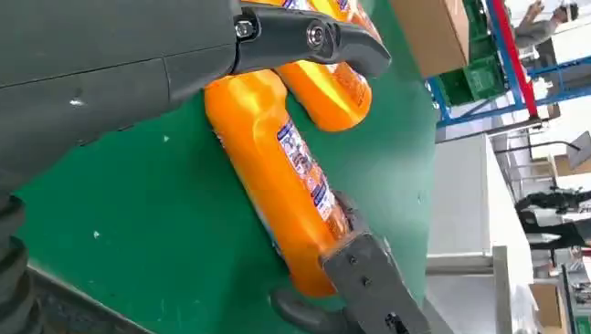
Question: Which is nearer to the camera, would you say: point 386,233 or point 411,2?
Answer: point 386,233

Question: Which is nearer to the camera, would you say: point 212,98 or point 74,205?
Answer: point 74,205

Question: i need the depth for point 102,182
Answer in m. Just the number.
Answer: 0.273

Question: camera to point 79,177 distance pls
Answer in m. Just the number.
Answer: 0.261

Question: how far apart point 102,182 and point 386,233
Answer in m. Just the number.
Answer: 0.462

